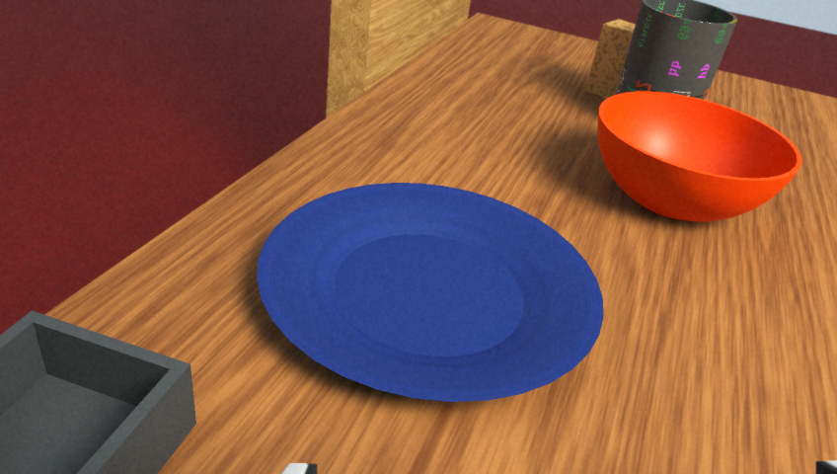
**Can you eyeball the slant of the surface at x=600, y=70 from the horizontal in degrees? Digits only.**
90

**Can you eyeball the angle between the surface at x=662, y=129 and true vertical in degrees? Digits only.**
30

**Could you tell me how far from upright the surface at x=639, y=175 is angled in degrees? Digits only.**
20

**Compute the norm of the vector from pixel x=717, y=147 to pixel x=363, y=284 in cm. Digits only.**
30.5

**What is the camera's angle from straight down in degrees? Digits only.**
56

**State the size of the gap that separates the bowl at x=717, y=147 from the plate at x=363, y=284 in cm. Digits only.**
7.3

